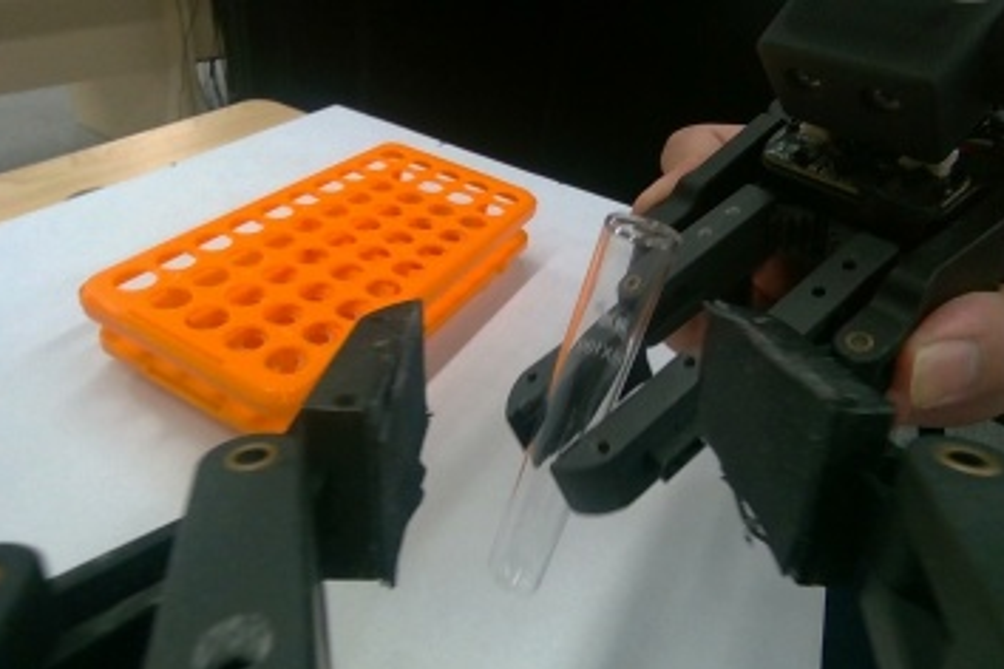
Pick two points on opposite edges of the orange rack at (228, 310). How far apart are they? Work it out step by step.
True size ≈ 24.7 cm
Opposite edges: (142, 373), (528, 195)
Size in the image = √((528 − 142)² + (373 − 195)²) = 425 px
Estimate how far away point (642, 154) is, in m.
1.084
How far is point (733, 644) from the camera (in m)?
0.238
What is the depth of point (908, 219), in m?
0.135
